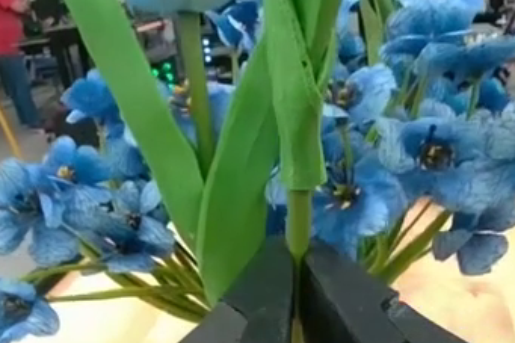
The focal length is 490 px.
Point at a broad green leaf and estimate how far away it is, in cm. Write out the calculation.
Location: (95, 9)
Endpoints: (112, 90), (149, 71)
Apparent size = √((149 - 112)² + (90 - 71)²) = 42 px
Physical size ≈ 1.0 cm
Depth = focal length · physical size / apparent size = 490 · 1.0 / 42 = 11.7 cm
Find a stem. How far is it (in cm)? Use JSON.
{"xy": [189, 20], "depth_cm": 11.2}
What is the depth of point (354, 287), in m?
0.08
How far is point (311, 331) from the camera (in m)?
0.09
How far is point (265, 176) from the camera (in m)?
0.12
